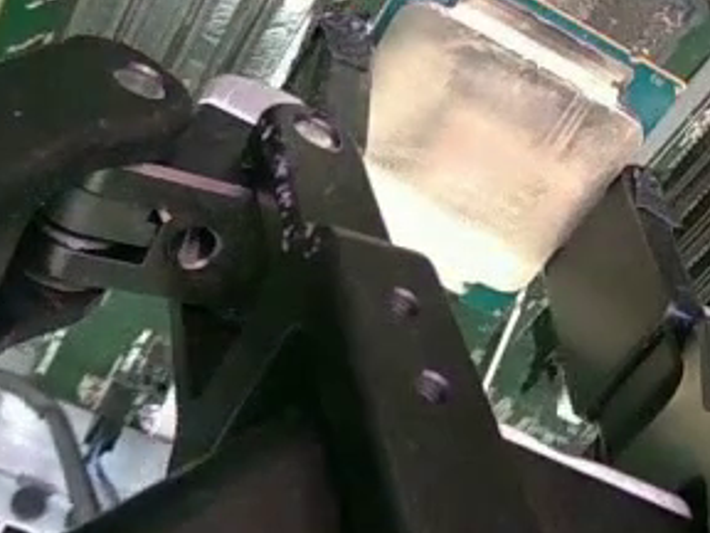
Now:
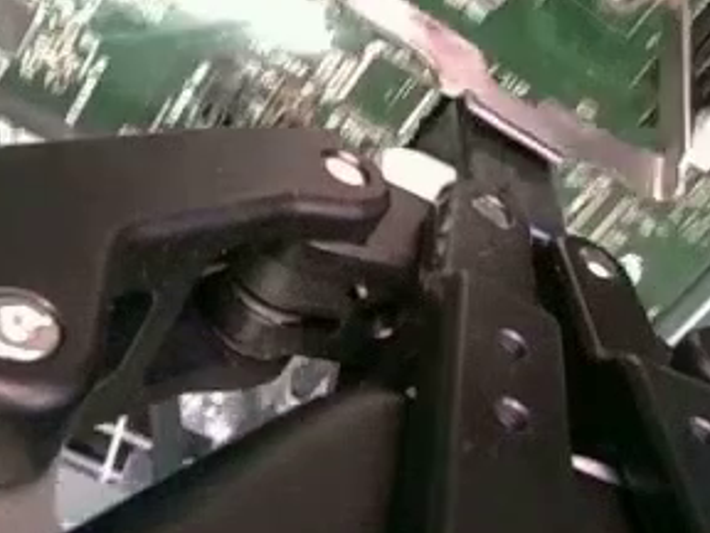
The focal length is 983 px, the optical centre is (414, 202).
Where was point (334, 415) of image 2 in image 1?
on the gripper
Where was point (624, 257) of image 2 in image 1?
hidden
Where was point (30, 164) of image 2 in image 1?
on the gripper
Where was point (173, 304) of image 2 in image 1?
on the gripper
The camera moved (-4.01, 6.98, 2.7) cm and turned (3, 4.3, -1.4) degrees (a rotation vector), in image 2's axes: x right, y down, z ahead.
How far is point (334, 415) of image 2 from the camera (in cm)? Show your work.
Match in image 1: it moves with the camera, so can't triangulate
Depth by eye ≈ 8.3 cm
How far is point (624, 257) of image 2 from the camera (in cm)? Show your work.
Match in image 1: hidden, so can't triangulate
Depth by eye ≈ 23.0 cm
